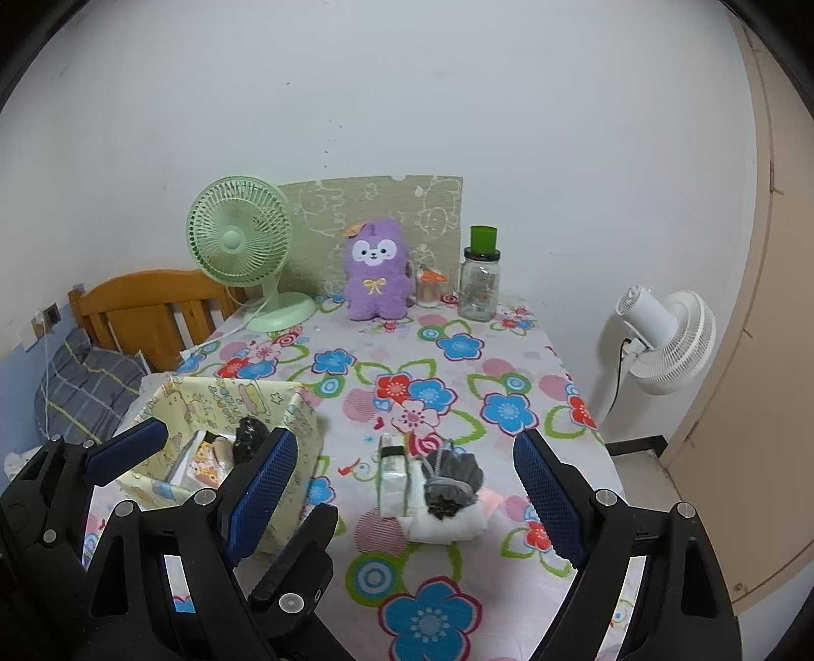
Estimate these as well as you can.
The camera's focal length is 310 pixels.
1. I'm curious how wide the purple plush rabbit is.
0.127 m.
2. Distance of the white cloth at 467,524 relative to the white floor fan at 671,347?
0.657 m.
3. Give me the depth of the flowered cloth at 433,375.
0.480 m.
